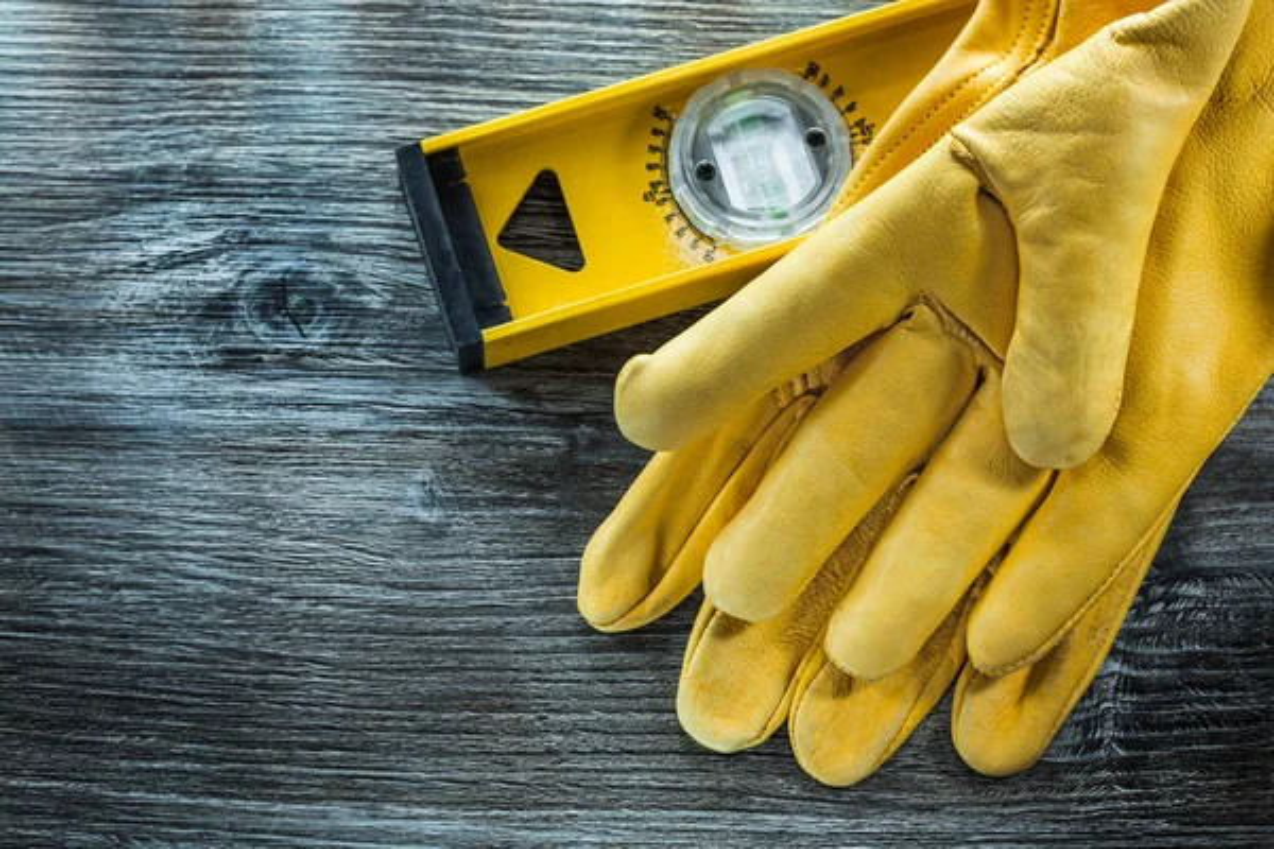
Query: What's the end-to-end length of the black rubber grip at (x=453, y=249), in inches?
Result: 2.3 inches
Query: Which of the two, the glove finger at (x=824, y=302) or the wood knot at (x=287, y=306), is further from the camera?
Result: the wood knot
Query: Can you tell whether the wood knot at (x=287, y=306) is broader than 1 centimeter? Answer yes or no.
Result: yes
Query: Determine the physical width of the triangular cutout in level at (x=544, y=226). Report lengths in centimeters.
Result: 2.0 centimeters
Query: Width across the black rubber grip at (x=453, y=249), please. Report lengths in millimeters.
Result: 16 millimeters
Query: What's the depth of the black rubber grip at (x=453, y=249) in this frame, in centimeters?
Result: 60.9 centimeters
